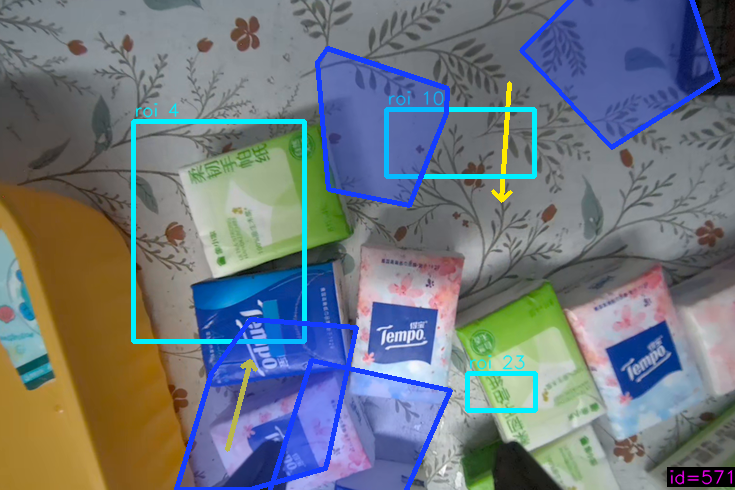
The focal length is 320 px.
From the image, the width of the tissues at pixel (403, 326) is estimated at 51 mm.
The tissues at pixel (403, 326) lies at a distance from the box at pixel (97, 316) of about 141 mm.
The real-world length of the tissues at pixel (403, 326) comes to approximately 74 mm.
